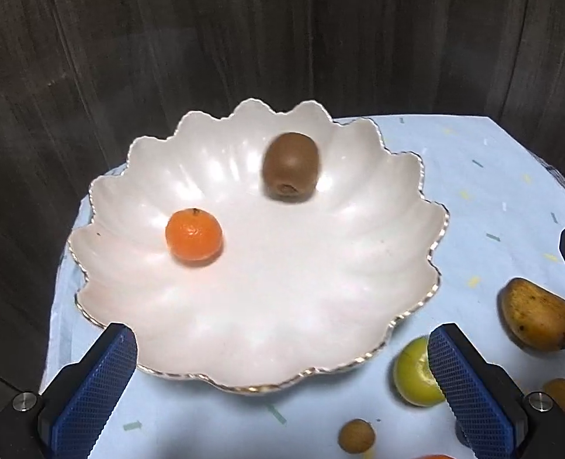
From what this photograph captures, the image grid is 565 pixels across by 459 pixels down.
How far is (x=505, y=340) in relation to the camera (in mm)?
236

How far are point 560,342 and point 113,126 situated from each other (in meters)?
0.553

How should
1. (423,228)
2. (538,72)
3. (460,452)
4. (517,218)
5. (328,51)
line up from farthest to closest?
(328,51)
(538,72)
(517,218)
(423,228)
(460,452)

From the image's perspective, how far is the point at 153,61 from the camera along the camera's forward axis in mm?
436

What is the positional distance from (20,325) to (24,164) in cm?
27.7

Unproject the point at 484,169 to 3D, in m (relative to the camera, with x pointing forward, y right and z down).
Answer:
(0.368, 0.236, -0.069)

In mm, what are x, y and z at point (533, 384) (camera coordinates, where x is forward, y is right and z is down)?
(206, 191, 119)

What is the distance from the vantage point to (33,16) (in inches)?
11.03

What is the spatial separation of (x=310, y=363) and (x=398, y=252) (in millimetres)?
114

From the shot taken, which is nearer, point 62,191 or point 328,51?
point 62,191

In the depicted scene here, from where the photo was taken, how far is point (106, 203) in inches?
11.07

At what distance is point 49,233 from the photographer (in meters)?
0.443

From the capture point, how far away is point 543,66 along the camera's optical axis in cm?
35.6

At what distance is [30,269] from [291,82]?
0.570 metres

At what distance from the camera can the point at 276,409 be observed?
0.221 meters

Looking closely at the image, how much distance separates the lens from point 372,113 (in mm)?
644

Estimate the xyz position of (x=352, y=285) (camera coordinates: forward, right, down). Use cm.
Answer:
(27.4, 5.4, 4.4)

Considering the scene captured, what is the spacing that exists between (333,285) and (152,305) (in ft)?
0.467

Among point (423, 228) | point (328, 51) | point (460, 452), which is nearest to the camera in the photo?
point (460, 452)

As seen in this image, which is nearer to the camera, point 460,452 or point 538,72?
point 460,452

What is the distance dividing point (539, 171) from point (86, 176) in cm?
59.7

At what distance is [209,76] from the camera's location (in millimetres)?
520
